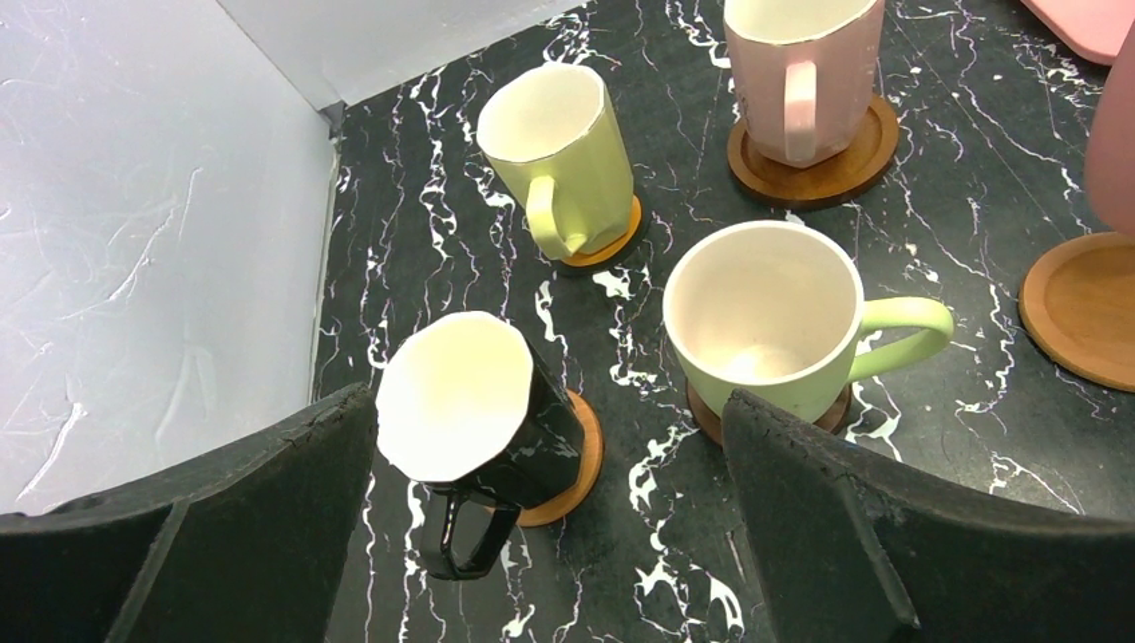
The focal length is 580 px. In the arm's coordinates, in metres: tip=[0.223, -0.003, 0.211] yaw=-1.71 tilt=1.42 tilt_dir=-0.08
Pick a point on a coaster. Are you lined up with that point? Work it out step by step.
Coaster: pixel (1078, 304)
Going straight down, the gripper lands at: (677, 538)
Gap right in the image: about 0.217 m
Gap up in the image: about 0.098 m
Image right, in the arm's axes = (cos(yaw), sin(yaw)) = (cos(-1.71), sin(-1.71)) = (-0.139, -0.990)
Image up, in the arm's axes = (-sin(yaw), cos(yaw)) = (0.990, -0.139)
Move = gap right * image right + gap up * image up = 0.217 * (-0.139, -0.990) + 0.098 * (0.990, -0.139) = (0.067, -0.228) m
Target = tip + move = (0.223, -0.003) + (0.067, -0.228) = (0.290, -0.231) m
Length of the move = sqrt(0.067^2 + (-0.228)^2) = 0.238 m
Lined up (within 0.02 m)? 0.238 >= 0.02, so no
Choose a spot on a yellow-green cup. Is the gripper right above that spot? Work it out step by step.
Yellow-green cup: pixel (549, 139)
Going straight down, the gripper lands at: (677, 538)
Gap right in the image: about -0.039 m
Gap up in the image: about 0.218 m
Image right, in the arm's axes = (cos(yaw), sin(yaw)) = (cos(-1.71), sin(-1.71)) = (-0.139, -0.990)
Image up, in the arm's axes = (-sin(yaw), cos(yaw)) = (0.990, -0.139)
Move = gap right * image right + gap up * image up = -0.039 * (-0.139, -0.990) + 0.218 * (0.990, -0.139) = (0.221, 0.008) m
Target = tip + move = (0.223, -0.003) + (0.221, 0.008) = (0.444, 0.005) m
Length of the move = sqrt(0.221^2 + 0.008^2) = 0.221 m
Lined up (within 0.02 m)? 0.221 >= 0.02, so no
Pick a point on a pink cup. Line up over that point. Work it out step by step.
Pink cup: pixel (806, 43)
Going straight down, the gripper lands at: (677, 538)
Gap right in the image: about 0.108 m
Gap up in the image: about 0.214 m
Image right, in the arm's axes = (cos(yaw), sin(yaw)) = (cos(-1.71), sin(-1.71)) = (-0.139, -0.990)
Image up, in the arm's axes = (-sin(yaw), cos(yaw)) = (0.990, -0.139)
Move = gap right * image right + gap up * image up = 0.108 * (-0.139, -0.990) + 0.214 * (0.990, -0.139) = (0.197, -0.137) m
Target = tip + move = (0.223, -0.003) + (0.197, -0.137) = (0.420, -0.140) m
Length of the move = sqrt(0.197^2 + (-0.137)^2) = 0.240 m
Lined up to begin with (within 0.02 m)? 0.240 >= 0.02, so no
